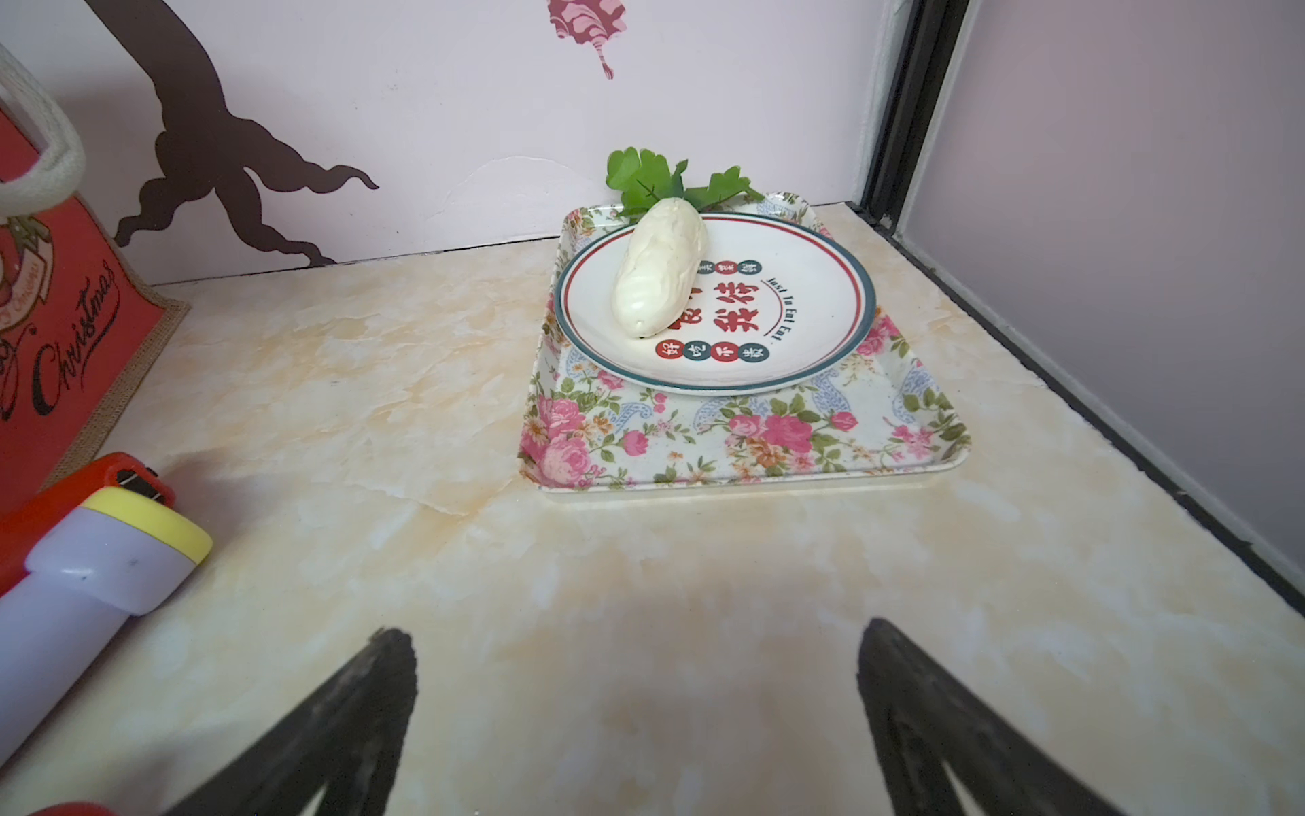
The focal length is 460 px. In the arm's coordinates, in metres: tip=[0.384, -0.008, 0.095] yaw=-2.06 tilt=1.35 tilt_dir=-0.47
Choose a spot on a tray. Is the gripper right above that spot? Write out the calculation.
Tray: pixel (742, 430)
Going straight down, the gripper lands at: (656, 774)
Offset right in the image ≈ 0.050 m
Offset up in the image ≈ 0.136 m
Image right, in the arm's axes = (cos(yaw), sin(yaw)) = (cos(-2.06), sin(-2.06)) = (-0.470, -0.883)
Image up, in the arm's axes = (-sin(yaw), cos(yaw)) = (0.883, -0.470)
Move = offset right × image right + offset up × image up = 0.050 × (-0.470, -0.883) + 0.136 × (0.883, -0.470) = (0.097, -0.108) m
Goal = tip + move = (0.384, -0.008) + (0.097, -0.108) = (0.481, -0.116) m
Distance to move = √(0.097² + (-0.108)²) = 0.145 m
Lined up (within 0.02 m)? 0.145 ≥ 0.02, so no
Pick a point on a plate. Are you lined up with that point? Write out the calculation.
Plate: pixel (796, 317)
Going straight down, the gripper lands at: (656, 774)
Offset right in the image ≈ 0.096 m
Offset up in the image ≈ 0.215 m
Image right, in the arm's axes = (cos(yaw), sin(yaw)) = (cos(-2.06), sin(-2.06)) = (-0.470, -0.883)
Image up, in the arm's axes = (-sin(yaw), cos(yaw)) = (0.883, -0.470)
Move = offset right × image right + offset up × image up = 0.096 × (-0.470, -0.883) + 0.215 × (0.883, -0.470) = (0.145, -0.186) m
Goal = tip + move = (0.384, -0.008) + (0.145, -0.186) = (0.529, -0.194) m
Distance to move = √(0.145² + (-0.186)²) = 0.236 m
Lined up (within 0.02 m)? 0.236 ≥ 0.02, so no
